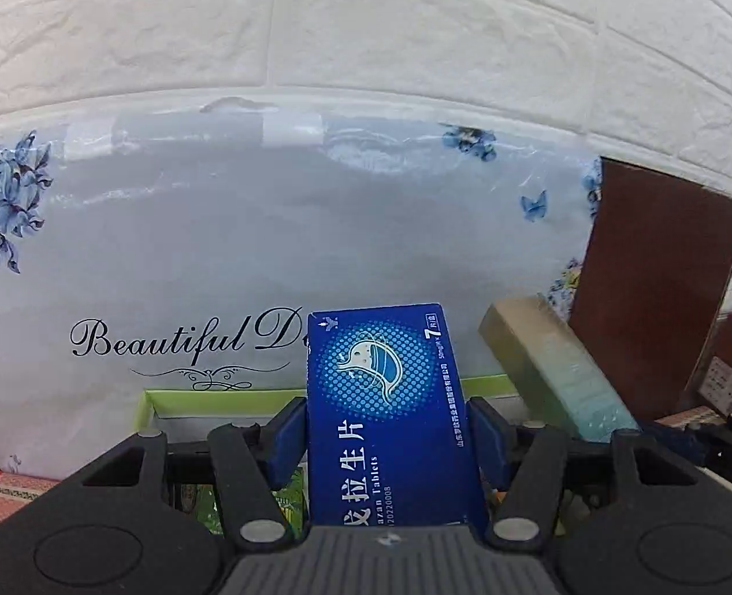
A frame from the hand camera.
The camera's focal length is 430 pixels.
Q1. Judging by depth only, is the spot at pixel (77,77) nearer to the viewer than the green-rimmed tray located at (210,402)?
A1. yes

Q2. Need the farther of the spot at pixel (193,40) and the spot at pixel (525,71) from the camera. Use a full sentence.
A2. Of the two, the spot at pixel (193,40) and the spot at pixel (525,71), the farther is the spot at pixel (525,71).

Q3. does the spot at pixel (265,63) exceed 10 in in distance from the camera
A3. no

